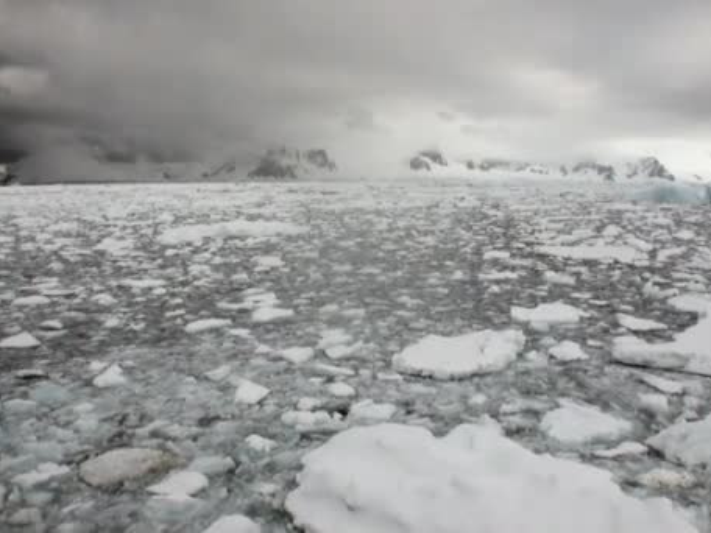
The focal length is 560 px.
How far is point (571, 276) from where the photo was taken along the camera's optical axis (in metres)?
5.52

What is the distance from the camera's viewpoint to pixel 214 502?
72.9 inches

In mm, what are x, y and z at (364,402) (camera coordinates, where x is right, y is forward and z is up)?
(40, 2599, -630)

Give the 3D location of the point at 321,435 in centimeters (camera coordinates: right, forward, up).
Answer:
(-14, 231, -69)

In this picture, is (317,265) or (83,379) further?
(317,265)

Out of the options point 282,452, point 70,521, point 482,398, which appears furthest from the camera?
point 482,398

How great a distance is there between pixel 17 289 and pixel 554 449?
5.04 metres

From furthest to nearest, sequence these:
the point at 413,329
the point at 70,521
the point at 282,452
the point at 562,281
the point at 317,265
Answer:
1. the point at 317,265
2. the point at 562,281
3. the point at 413,329
4. the point at 282,452
5. the point at 70,521

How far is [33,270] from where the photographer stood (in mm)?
6249

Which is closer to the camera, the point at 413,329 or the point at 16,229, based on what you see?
the point at 413,329

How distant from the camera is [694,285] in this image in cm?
502

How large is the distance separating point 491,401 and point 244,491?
4.06 ft

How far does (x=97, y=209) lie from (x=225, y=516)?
53.3 ft

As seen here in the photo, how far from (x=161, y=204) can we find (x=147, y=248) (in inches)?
434

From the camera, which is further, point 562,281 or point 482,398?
point 562,281

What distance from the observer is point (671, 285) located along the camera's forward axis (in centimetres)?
505

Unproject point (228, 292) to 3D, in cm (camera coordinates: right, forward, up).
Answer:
(-114, 508, -23)

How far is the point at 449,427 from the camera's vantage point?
92.8 inches

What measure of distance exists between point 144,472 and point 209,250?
5.92m

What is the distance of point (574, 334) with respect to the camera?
11.9 feet

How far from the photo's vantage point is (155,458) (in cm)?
208

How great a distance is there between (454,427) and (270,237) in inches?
275

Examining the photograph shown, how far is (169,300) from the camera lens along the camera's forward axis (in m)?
4.78
